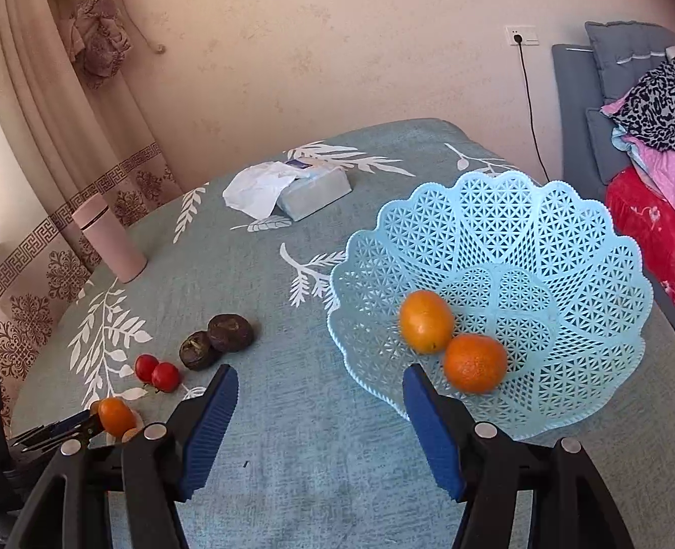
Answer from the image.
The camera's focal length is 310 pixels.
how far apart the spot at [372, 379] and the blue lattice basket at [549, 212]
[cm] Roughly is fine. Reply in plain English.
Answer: Going straight from the spot at [372, 379] to the blue lattice basket at [549, 212] covers 19 cm.
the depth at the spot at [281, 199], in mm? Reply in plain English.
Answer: In this image, the depth of the spot at [281, 199] is roughly 374 mm.
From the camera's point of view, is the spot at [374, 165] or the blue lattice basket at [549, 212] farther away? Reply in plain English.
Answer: Of the two, the blue lattice basket at [549, 212] and the spot at [374, 165], the farther is the spot at [374, 165].
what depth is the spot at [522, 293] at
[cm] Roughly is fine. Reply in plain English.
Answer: Relative to the camera, the spot at [522, 293] sits at a depth of 20 cm.
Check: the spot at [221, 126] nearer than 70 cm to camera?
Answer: No
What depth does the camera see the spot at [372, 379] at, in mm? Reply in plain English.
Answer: Seen from the camera, the spot at [372, 379] lies at a depth of 156 mm.
